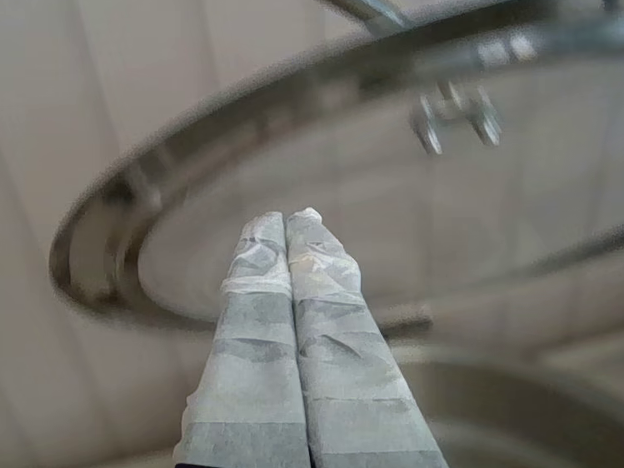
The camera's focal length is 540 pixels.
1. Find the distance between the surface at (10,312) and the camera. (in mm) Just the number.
376
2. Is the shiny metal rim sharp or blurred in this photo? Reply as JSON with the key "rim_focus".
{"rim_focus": "blurred"}
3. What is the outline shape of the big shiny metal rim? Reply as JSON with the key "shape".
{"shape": "oval"}
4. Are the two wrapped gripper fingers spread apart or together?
The two gripper fingers are together, side by side.
